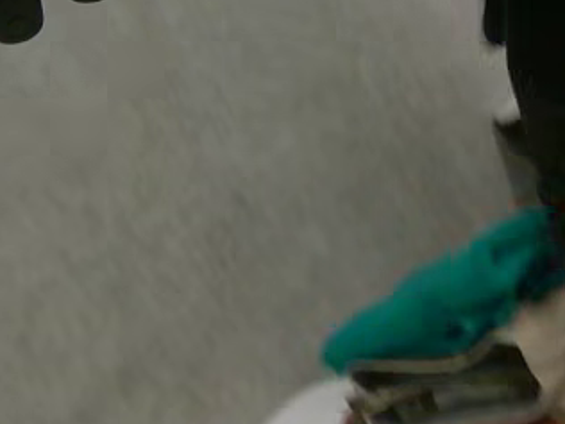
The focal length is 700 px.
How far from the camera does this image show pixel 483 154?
5.373 ft

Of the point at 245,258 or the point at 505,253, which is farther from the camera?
the point at 245,258

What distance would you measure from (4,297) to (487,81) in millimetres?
1384

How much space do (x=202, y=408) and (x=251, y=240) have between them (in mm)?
256

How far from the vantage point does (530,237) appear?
602mm

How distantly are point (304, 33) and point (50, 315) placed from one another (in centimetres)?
72.5

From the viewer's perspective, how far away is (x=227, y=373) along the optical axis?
2.944 ft

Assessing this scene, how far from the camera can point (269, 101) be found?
1.123 metres

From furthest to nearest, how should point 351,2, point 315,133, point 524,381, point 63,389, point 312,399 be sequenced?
point 351,2, point 315,133, point 312,399, point 63,389, point 524,381

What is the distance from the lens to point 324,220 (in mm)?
1134

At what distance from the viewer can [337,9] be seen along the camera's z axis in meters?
1.354

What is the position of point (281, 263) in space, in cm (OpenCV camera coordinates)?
(-0.3, 7.7, 103.4)

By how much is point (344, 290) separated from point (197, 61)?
0.419 meters

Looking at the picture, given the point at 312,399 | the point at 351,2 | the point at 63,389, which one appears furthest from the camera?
the point at 351,2

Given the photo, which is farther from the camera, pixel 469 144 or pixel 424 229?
pixel 469 144

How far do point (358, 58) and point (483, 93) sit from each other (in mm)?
504

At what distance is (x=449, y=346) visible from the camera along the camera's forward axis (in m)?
0.573

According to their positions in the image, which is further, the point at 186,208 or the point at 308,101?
the point at 308,101

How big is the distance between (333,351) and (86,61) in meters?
0.493

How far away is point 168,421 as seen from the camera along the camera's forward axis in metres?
0.807

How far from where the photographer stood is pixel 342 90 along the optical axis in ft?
4.212

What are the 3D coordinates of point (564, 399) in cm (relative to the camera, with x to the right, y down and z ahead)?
(21.6, 14.5, 55.2)

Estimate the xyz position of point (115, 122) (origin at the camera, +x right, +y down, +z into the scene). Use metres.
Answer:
(-0.212, -0.113, 0.880)
